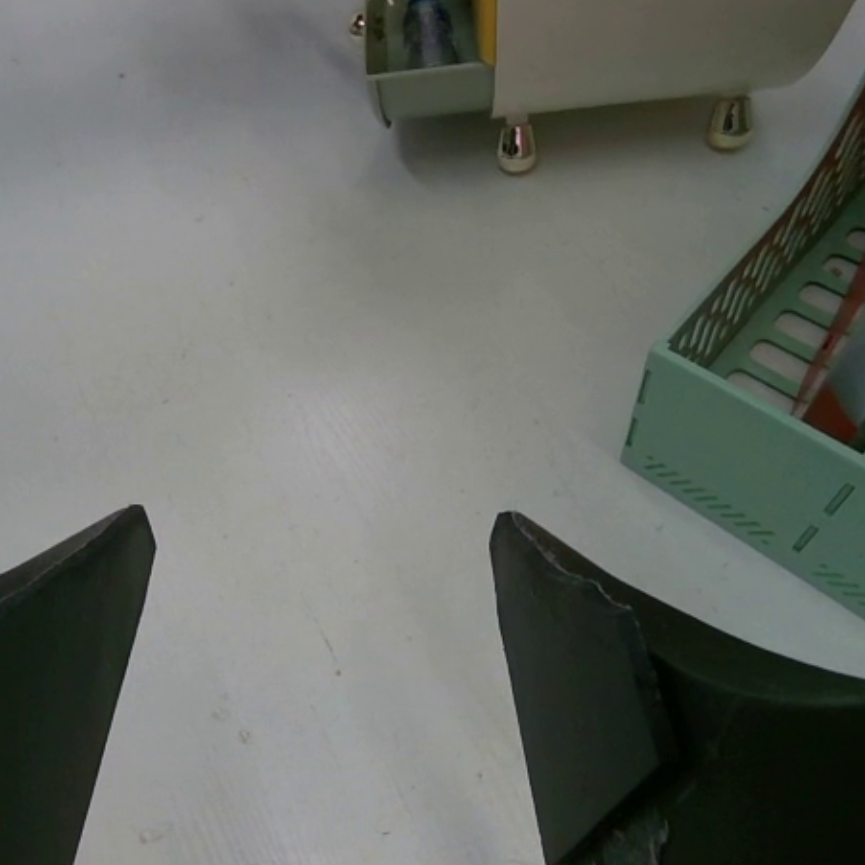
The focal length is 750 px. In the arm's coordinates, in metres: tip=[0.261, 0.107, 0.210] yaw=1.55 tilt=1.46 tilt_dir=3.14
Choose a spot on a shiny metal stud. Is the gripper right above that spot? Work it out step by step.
Shiny metal stud: pixel (731, 127)
Going straight down, the gripper lands at: (401, 737)
Error right in the picture ~ 0.208 m
Error up in the picture ~ 0.330 m
Picture right, in the arm's axes = (cos(yaw), sin(yaw)) = (cos(1.55), sin(1.55)) = (0.021, 1.000)
Picture up, in the arm's axes = (-sin(yaw), cos(yaw)) = (-1.000, 0.021)
Move = error right * picture right + error up * picture up = 0.208 * (0.021, 1.000) + 0.330 * (-1.000, 0.021) = (-0.326, 0.215) m
Goal = tip + move = (0.261, 0.107) + (-0.326, 0.215) = (-0.065, 0.322) m
Length of the move = sqrt((-0.326)**2 + 0.215**2) = 0.391 m
Lined up (within 0.02 m)? 0.391 >= 0.02, so no
